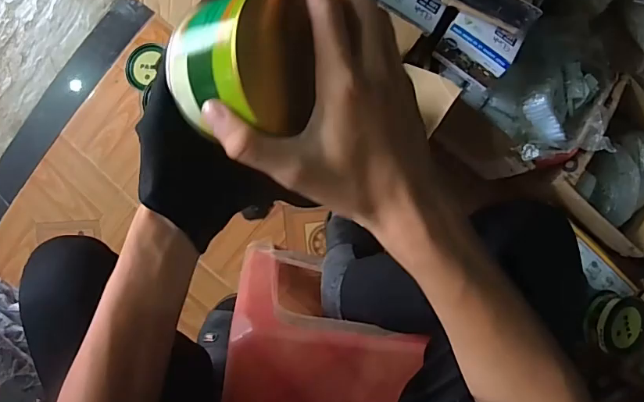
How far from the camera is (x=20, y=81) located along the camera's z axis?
0.975m

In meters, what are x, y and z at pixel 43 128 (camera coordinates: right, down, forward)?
(-0.626, -0.148, 0.944)

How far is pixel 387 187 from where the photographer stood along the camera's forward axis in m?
0.280

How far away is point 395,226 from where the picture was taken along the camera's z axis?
0.288 metres

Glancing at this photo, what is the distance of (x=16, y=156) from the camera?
0.942m

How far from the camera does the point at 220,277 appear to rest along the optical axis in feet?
3.176

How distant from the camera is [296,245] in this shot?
0.963 metres

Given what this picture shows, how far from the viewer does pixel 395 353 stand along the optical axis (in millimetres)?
539

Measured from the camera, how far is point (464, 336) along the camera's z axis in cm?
30.7

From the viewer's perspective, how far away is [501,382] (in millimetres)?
308
